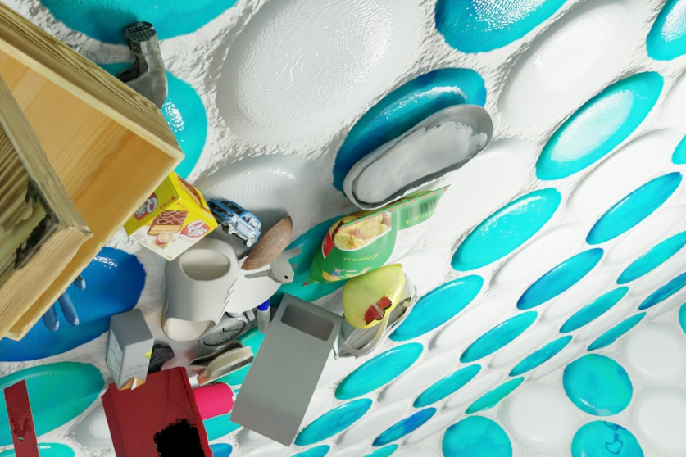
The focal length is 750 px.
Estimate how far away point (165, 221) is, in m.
0.919
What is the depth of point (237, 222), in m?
1.020
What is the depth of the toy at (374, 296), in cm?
135.2
